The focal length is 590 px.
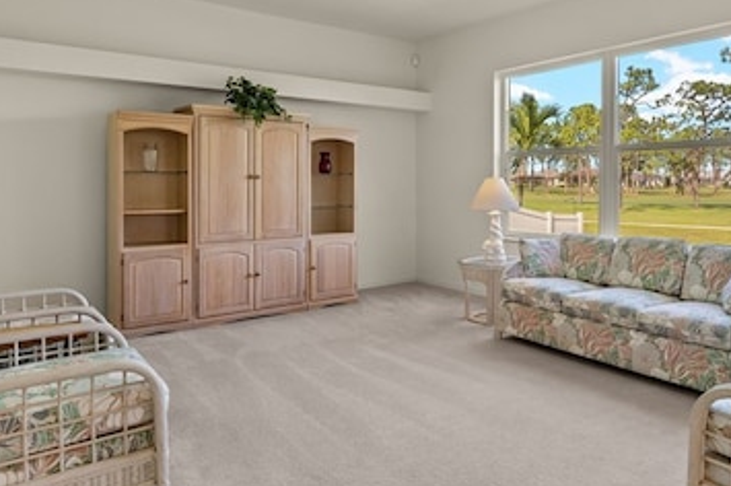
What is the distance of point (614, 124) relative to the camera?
193 inches

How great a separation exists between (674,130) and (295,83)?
359 centimetres

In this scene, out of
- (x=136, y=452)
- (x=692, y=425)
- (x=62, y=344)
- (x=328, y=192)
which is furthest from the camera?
(x=328, y=192)

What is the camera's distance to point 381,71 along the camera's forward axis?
22.2 feet

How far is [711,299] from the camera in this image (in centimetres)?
364

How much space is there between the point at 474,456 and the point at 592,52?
377 cm

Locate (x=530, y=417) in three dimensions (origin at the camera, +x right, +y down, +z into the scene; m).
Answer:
(0.89, 0.92, 3.14)

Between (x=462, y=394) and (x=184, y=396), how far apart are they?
1613mm

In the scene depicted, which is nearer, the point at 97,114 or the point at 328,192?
the point at 97,114

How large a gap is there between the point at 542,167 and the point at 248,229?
2868 mm

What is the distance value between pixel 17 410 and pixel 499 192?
3.74 metres

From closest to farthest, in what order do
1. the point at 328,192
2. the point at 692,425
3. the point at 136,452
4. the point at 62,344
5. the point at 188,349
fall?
the point at 692,425 < the point at 136,452 < the point at 62,344 < the point at 188,349 < the point at 328,192

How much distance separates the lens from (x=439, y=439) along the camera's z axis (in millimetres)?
2945

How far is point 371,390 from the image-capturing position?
12.0 feet

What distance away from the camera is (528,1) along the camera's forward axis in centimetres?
521

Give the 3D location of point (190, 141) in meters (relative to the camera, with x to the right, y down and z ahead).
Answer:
(-1.44, -0.88, 5.23)

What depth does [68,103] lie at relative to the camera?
5269mm

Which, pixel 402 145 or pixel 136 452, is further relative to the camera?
pixel 402 145

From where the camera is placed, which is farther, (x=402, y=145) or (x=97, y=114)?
(x=402, y=145)

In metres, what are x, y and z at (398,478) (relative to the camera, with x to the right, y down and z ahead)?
(0.16, 0.99, 2.61)

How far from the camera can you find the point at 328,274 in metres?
6.01

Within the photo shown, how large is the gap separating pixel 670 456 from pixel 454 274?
4100 mm

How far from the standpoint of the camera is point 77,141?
210 inches
